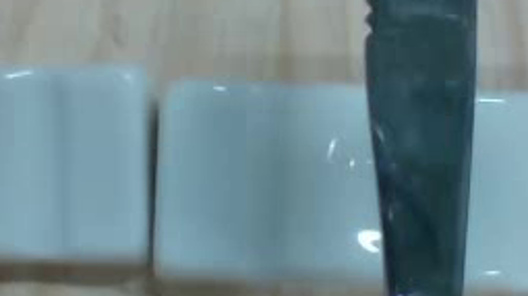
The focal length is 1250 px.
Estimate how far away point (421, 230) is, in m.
0.17
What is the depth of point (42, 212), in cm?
28.7
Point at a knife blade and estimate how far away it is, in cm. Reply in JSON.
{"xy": [421, 79], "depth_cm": 17.0}
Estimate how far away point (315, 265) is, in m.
0.28
